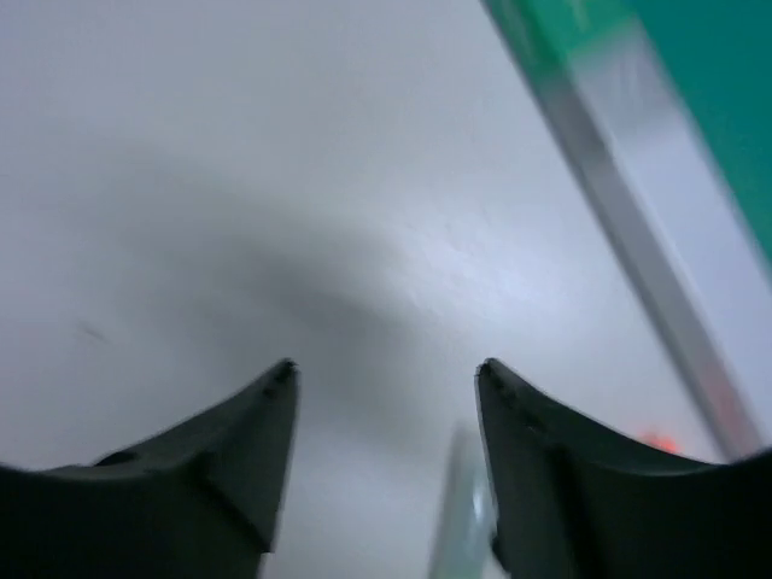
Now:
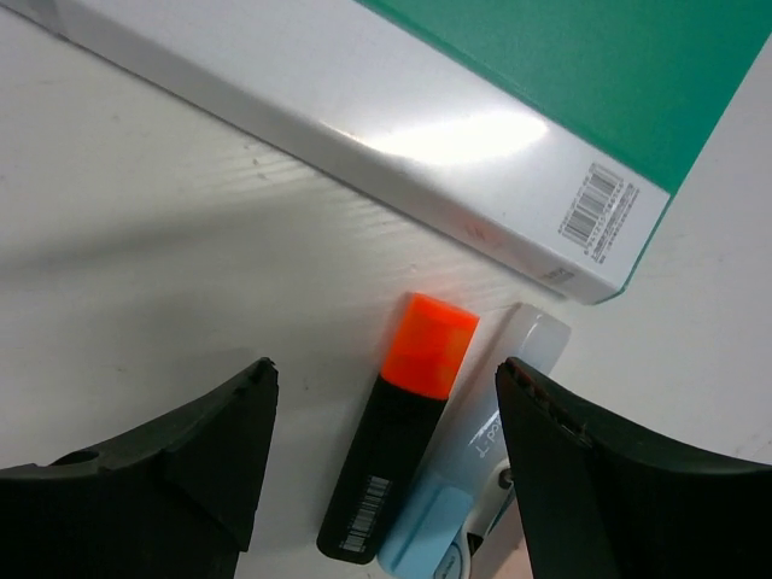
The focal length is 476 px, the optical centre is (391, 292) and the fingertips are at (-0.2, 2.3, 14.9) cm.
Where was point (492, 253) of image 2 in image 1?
[724, 431]
